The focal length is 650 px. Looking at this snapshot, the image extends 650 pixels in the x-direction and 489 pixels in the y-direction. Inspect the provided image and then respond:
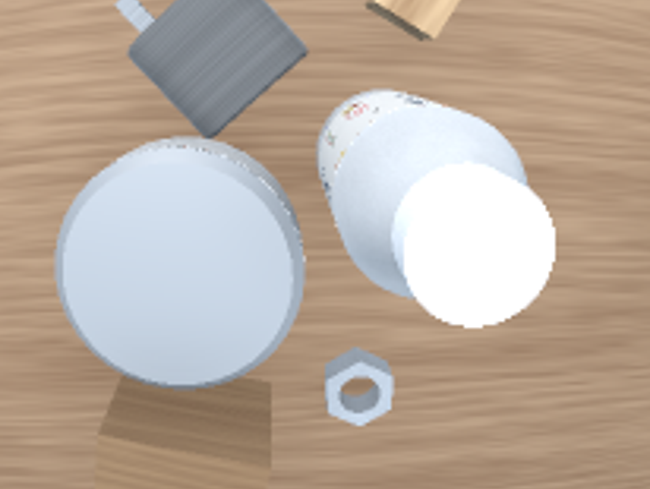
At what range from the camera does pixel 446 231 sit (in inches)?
4.63

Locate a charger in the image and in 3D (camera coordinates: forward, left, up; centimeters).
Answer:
(212, 45), at (19.9, 3.6, 6.4)

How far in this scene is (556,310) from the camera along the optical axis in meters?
0.259

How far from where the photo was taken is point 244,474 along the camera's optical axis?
0.203m

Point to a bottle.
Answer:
(449, 219)

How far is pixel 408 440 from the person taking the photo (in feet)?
0.892

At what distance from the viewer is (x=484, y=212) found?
0.117 metres

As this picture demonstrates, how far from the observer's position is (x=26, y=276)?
238mm

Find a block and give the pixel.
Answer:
(181, 477)

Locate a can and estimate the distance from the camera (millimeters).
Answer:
[181, 263], 206 millimeters

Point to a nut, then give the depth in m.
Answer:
(361, 402), 0.258 m

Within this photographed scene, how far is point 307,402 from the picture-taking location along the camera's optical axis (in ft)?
0.862
